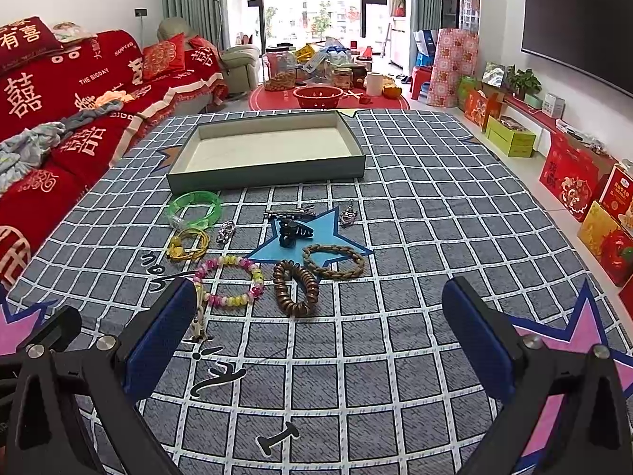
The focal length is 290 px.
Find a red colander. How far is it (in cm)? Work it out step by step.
Location: (314, 99)
Opposite edges: (295, 96), (341, 96)
Span in pixels = 341 - 295 = 46 px
Actual span ≈ 15.9 cm
Distance from the camera = focal length · actual span / span in pixels = 290 · 15.9 / 46 = 100.2 cm
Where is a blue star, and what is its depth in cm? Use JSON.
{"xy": [324, 227], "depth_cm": 33.4}
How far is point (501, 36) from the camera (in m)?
2.08
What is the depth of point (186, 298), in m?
0.10
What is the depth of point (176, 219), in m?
0.33
